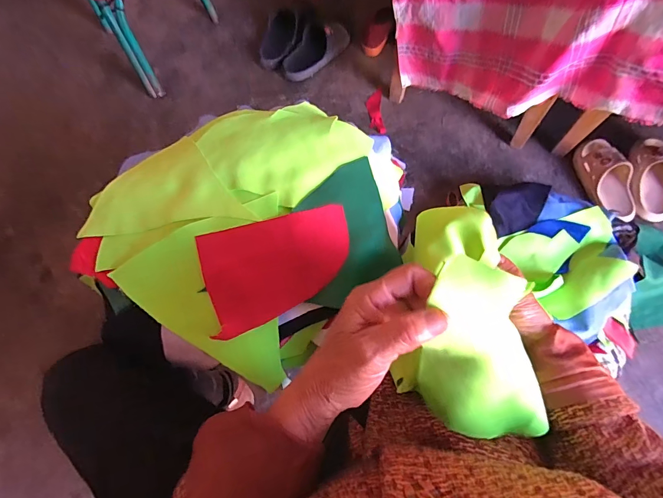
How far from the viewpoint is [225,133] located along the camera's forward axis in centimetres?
45.0

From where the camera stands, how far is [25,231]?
37.48 inches

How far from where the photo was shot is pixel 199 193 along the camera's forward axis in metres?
0.402

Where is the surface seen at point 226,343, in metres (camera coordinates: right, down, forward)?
(-0.106, 0.095, 0.380)

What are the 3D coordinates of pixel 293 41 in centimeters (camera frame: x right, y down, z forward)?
(-11.0, -60.1, 108.9)

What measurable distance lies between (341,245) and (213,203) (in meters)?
0.141

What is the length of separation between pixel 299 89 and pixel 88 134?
61.6 centimetres

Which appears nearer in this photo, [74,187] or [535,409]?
[535,409]

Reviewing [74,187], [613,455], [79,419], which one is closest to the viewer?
[613,455]

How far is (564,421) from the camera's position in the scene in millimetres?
331

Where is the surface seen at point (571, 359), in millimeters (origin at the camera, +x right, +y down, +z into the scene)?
(222, 102, 349)

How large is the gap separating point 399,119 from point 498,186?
12.78 inches

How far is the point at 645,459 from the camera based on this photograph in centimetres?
30.3

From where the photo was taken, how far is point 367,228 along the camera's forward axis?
15.94 inches

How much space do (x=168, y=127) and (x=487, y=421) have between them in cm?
109.5

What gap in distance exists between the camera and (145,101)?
110.5 cm

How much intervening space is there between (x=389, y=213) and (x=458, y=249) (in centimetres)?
9.9

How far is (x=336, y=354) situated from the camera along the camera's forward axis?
0.808 ft

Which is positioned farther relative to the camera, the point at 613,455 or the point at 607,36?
the point at 607,36

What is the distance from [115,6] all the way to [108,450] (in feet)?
3.239

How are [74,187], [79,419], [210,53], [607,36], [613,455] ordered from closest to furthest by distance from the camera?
1. [613,455]
2. [79,419]
3. [607,36]
4. [74,187]
5. [210,53]

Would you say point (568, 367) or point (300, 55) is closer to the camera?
point (568, 367)

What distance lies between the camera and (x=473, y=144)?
100.2 cm
